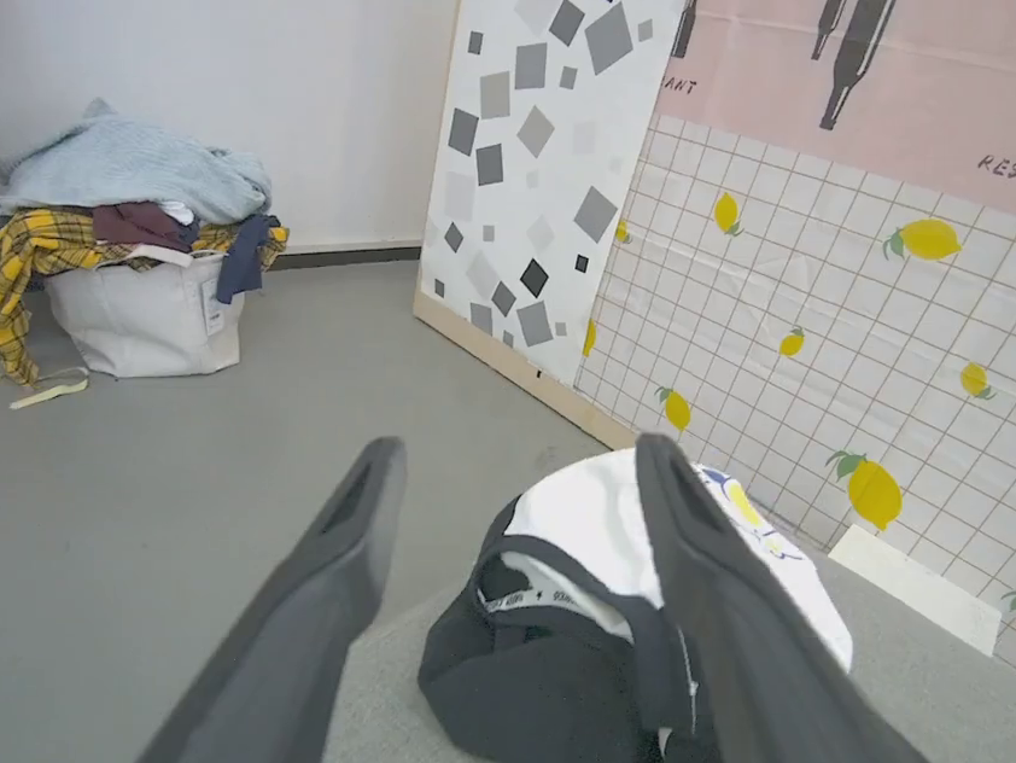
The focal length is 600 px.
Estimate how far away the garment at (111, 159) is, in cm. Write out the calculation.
True span ≈ 44.9 cm
Edge pixels: (18, 155), (264, 167)
Apparent span = √((264 - 18)² + (167 - 155)²) = 246 px
Distance from the camera = focal length × true span / apparent span = 600 × 44.9 / 246 = 109.5 cm
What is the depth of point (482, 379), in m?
1.453
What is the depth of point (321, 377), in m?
1.343
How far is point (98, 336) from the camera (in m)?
1.136
